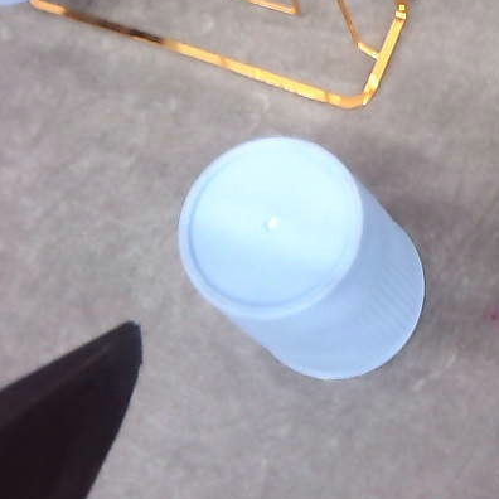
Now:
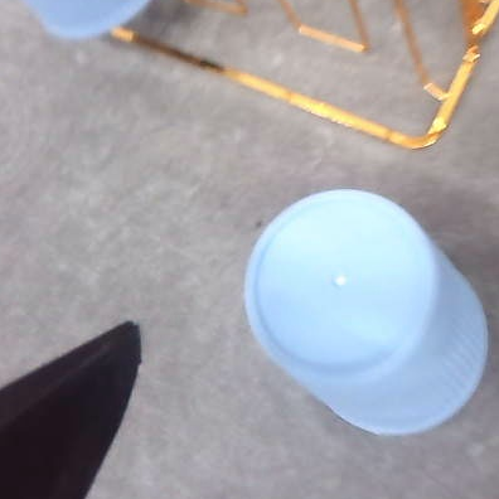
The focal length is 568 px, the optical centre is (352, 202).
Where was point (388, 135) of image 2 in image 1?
[324, 96]
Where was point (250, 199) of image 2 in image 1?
[189, 166]
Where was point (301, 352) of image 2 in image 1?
[237, 293]
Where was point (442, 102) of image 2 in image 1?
[376, 61]
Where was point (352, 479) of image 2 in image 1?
[303, 425]
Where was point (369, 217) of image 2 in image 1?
[297, 162]
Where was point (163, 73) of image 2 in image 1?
[91, 45]
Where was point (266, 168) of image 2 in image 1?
[203, 134]
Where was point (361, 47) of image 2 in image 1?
[292, 9]
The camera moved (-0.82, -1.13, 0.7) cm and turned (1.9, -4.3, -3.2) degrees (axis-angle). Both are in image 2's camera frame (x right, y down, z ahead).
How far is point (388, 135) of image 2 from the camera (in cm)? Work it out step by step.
Same point in image 1: (324, 96)
Lens distortion: small
With the camera's turn undone = (324, 96) rotated by (-1.9, 4.3, 3.2) degrees = (372, 115)
Parallax in y = 115 - 135 = -20 px
Pixels from centre = 115 - 202 = -87 px
Depth = (focal length × move down - pixels from centre × move ahead) / parallax = (568 × (-1.13) - (-87) × 0.7) / (-20) = (-641.84 - (-60.9)) / (-20) = -580.94 / (-20) = 29.0 cm
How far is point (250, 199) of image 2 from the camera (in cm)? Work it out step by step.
Same point in image 1: (189, 166)
Lens distortion: small
With the camera's turn undone = (189, 166) rotated by (-1.9, 4.3, 3.2) degrees = (236, 178)
Parallax in y = 178 - 199 = -21 px
Pixels from centre = 178 - 202 = -24 px
Depth = (focal length × move down - pixels from centre × move ahead) / parallax = (568 × (-1.13) - (-24) × 0.7) / (-21) = (-641.84 - (-16.8)) / (-21) = -625.04 / (-21) = 29.8 cm
